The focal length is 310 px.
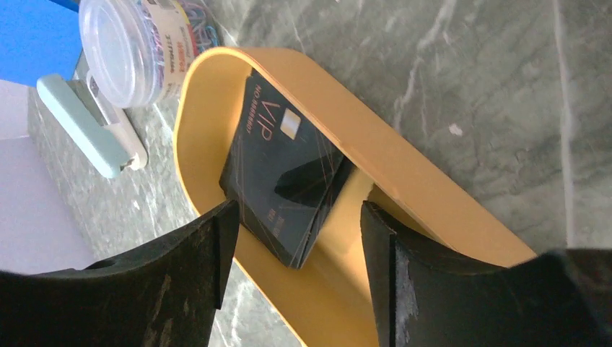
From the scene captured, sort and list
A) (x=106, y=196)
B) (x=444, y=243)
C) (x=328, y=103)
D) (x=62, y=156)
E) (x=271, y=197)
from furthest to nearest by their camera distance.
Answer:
(x=62, y=156)
(x=106, y=196)
(x=271, y=197)
(x=328, y=103)
(x=444, y=243)

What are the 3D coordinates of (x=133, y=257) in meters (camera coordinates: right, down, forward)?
(-0.049, 0.024, 0.086)

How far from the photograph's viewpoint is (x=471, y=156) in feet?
0.401

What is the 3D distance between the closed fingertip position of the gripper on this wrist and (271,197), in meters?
0.018

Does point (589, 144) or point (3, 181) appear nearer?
point (589, 144)

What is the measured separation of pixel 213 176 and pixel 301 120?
7.8 cm

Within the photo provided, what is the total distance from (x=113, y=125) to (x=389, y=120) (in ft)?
0.868

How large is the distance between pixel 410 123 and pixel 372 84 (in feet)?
0.079

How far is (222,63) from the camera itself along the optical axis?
0.142 metres

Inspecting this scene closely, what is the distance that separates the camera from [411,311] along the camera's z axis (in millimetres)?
76

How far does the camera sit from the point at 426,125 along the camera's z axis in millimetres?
129

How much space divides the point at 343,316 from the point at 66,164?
0.532m

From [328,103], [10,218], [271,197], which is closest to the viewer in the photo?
[328,103]

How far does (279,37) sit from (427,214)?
11.5 centimetres

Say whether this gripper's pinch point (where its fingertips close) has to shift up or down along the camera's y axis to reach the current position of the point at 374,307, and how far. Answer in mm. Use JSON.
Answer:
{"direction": "down", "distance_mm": 34}

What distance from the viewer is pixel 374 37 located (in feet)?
0.432

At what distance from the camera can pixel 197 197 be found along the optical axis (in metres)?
0.179

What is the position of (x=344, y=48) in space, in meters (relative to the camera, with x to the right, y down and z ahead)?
(0.015, -0.056, 0.141)

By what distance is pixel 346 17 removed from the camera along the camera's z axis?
13.6cm

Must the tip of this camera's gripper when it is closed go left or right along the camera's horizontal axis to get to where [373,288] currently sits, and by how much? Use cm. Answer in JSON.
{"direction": "right", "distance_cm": 3.0}

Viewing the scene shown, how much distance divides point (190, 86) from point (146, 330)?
11.0 cm

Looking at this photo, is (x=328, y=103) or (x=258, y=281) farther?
(x=258, y=281)

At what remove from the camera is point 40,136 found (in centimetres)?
53.9

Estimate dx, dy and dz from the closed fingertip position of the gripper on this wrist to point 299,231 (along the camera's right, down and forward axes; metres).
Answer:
(0.000, 0.011, 0.006)

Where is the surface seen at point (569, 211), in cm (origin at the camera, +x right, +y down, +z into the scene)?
(9.0, 1.4, 10.8)

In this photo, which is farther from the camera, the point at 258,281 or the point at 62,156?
the point at 62,156

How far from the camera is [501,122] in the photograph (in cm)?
11.2
